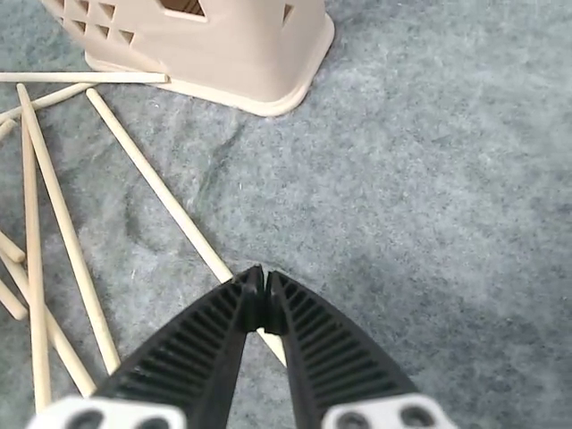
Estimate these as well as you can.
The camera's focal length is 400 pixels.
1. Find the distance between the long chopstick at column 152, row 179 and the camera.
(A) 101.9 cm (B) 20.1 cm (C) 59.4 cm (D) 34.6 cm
B
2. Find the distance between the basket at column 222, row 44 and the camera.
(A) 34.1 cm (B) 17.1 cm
B
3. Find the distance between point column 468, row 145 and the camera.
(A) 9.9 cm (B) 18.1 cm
B
